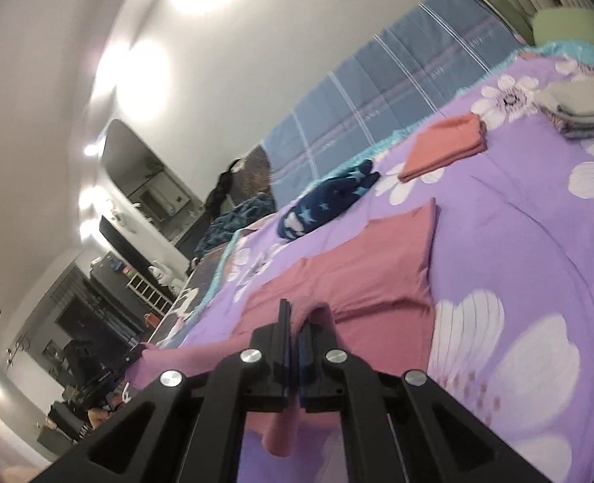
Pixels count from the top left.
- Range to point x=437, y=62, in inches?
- 29.3 inches
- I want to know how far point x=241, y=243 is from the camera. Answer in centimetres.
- 109.5 centimetres
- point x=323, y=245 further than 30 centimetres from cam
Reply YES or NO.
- YES
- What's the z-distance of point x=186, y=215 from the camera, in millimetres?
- 4063 millimetres
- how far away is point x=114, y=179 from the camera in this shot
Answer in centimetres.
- 294.2 centimetres
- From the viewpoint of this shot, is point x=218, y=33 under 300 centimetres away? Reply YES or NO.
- YES
